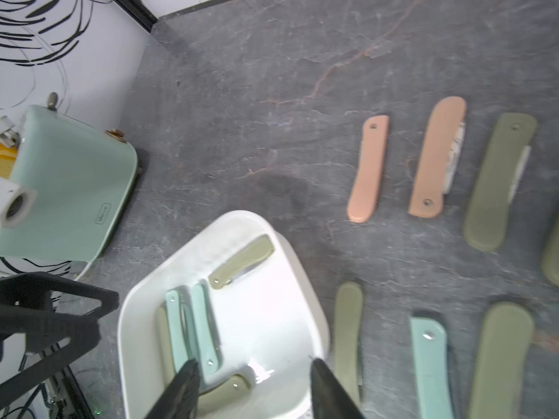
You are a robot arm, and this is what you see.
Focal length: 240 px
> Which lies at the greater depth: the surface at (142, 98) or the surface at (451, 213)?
surface at (142, 98)
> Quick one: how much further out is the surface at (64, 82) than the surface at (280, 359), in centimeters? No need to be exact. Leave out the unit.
21
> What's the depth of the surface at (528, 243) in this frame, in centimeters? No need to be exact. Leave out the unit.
19
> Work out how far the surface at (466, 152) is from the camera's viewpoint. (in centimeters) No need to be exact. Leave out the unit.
21
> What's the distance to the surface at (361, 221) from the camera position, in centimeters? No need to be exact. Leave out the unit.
23
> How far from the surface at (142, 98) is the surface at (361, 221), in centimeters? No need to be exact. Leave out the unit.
51
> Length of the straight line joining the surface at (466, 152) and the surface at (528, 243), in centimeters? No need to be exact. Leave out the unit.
7
